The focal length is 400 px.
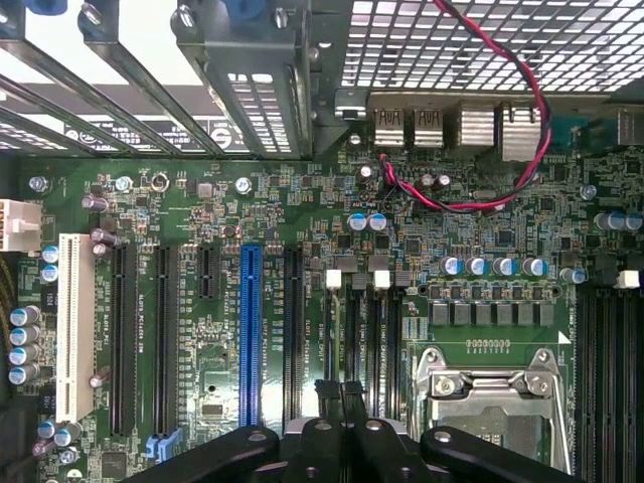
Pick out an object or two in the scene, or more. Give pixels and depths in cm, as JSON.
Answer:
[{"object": "processor socket", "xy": [493, 404], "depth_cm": 18.9}]

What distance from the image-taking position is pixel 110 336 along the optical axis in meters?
0.193

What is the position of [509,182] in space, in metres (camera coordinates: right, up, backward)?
(0.095, 0.032, -0.199)

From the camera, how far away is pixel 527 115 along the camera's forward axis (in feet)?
0.554

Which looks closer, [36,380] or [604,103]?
[604,103]

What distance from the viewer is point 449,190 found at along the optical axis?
0.647 ft

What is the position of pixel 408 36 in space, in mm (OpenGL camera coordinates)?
(26, 64, -120)

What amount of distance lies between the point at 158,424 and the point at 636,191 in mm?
266

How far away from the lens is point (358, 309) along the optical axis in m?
0.195

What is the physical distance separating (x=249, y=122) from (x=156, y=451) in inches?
6.05

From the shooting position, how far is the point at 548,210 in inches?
7.81

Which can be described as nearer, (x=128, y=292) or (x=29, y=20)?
(x=29, y=20)

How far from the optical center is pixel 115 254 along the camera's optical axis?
186 millimetres

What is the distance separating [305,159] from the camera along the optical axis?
0.196m

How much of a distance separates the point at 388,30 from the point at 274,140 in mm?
66

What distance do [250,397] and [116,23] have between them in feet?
0.524

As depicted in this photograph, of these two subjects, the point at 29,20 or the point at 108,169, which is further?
the point at 108,169

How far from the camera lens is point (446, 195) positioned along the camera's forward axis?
7.73 inches
